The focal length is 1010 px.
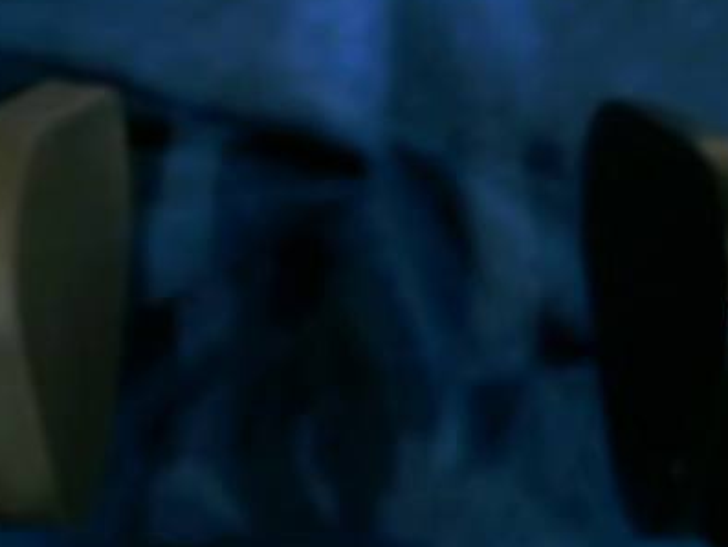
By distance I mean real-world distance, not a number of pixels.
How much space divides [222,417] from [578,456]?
0.061 metres

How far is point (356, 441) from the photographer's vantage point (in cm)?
16.8

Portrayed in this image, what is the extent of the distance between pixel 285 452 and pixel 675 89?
86 millimetres

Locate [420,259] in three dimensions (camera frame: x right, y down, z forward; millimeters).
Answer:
(9, -2, 163)

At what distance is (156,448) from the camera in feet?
0.584

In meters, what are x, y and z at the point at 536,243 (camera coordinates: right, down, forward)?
(0.027, -0.005, 0.159)

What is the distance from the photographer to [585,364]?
0.159 metres

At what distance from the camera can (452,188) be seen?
0.530 feet

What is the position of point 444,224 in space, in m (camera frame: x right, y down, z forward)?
(0.013, -0.008, 0.162)

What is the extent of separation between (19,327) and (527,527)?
10.2 centimetres

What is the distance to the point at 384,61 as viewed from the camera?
0.535 feet

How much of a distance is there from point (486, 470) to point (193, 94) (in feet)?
0.259

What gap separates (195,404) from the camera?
177 millimetres

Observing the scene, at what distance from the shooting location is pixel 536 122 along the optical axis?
0.520 feet

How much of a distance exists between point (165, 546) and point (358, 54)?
0.093m

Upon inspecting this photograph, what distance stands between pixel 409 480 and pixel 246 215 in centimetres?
5.2

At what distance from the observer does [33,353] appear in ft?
0.284

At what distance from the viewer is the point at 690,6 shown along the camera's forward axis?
0.152 meters
